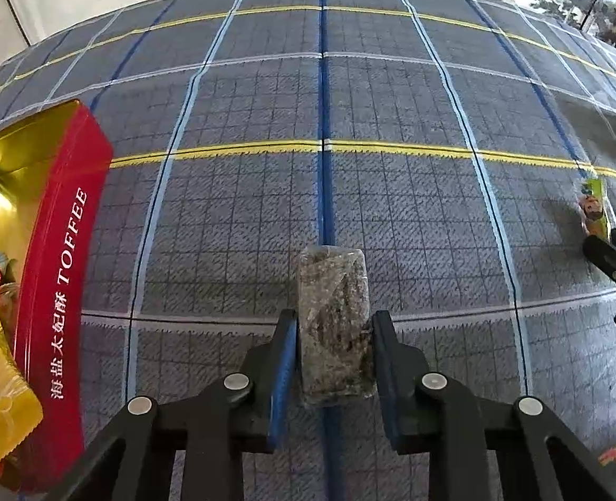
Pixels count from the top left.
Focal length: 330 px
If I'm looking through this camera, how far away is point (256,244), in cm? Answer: approx. 16.8 centimetres
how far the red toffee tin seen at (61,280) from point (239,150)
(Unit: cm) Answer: approx. 13.3 centimetres
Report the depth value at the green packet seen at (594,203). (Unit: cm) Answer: approx. 15.5 centimetres
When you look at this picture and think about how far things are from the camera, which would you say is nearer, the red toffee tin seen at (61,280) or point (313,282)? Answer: point (313,282)
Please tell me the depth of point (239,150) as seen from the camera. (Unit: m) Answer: approx. 0.195 metres
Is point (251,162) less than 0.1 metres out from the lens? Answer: no
